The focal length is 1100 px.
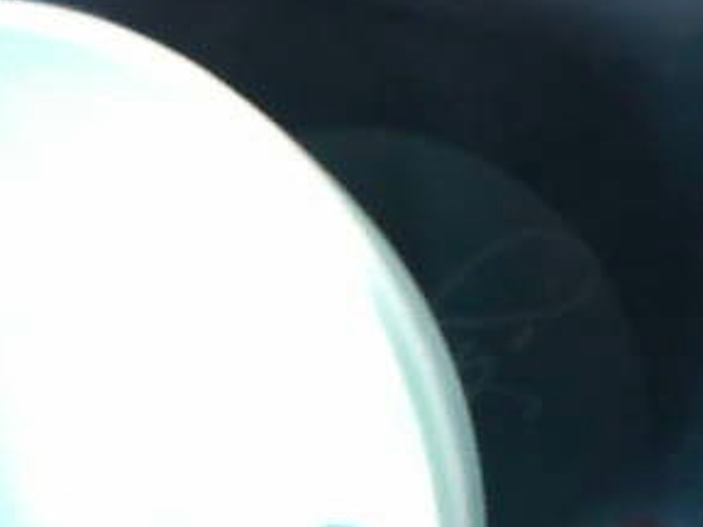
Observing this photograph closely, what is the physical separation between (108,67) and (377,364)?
43 mm

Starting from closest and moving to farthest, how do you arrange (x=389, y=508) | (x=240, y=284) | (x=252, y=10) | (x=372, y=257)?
(x=372, y=257) → (x=389, y=508) → (x=240, y=284) → (x=252, y=10)

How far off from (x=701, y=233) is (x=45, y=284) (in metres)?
0.092

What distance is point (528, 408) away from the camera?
0.508 ft

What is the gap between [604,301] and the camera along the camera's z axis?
0.496ft

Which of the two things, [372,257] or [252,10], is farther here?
[252,10]

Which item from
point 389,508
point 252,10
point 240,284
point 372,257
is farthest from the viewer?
point 252,10

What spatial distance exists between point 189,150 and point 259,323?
0.092 ft

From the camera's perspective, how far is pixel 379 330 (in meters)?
0.102

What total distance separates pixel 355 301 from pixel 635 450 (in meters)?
0.063

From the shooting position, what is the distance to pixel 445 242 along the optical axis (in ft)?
0.525

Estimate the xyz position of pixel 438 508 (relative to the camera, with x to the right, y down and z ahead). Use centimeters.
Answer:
(0.8, 2.2, 9.9)

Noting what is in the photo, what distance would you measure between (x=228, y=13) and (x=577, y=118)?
5.7 cm

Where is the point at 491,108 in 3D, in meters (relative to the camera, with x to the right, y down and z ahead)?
(0.020, -0.022, 0.158)

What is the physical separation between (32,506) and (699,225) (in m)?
0.105

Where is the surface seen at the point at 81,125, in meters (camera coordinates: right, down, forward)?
(-0.032, -0.016, 0.137)

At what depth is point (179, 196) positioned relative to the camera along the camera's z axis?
0.145 m

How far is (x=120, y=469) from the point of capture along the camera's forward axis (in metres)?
0.166

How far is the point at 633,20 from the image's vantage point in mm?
150

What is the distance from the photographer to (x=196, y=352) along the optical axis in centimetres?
16.0

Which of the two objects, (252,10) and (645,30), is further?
(252,10)

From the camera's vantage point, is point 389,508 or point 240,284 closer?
point 389,508

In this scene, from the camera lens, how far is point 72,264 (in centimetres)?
16.0
